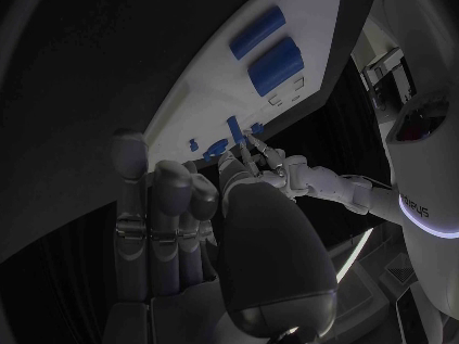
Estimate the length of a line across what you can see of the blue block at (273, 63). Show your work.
Real span ~ 2.8 cm
Opposite edges: (266, 53), (285, 80)
Apparent span = sqrt((285 - 266)**2 + (80 - 53)**2) = 33 px
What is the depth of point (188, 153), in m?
0.28
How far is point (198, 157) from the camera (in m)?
0.40
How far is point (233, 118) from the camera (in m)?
0.22
